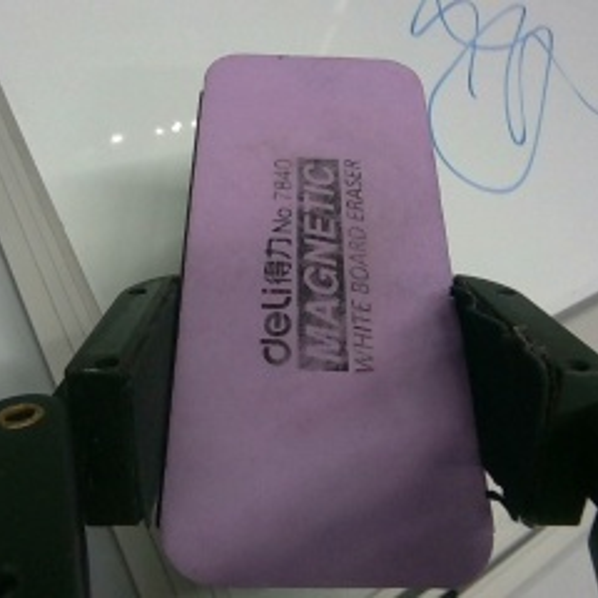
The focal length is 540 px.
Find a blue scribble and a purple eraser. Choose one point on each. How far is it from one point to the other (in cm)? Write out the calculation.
Blue scribble: pixel (514, 36), depth: about 27.1 cm
Purple eraser: pixel (325, 474), depth: about 8.4 cm
Offset in the image plane: about 19.8 cm
Depth offset = 27.1 - 8.4 = 18.7 cm
Straight-line distance = sqrt(offset in the image plane^2 + depth offset^2) = sqrt(19.8^2 + 18.7^2) = 27.2 cm
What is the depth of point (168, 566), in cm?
11.8
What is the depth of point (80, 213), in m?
0.159
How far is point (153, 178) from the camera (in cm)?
17.2
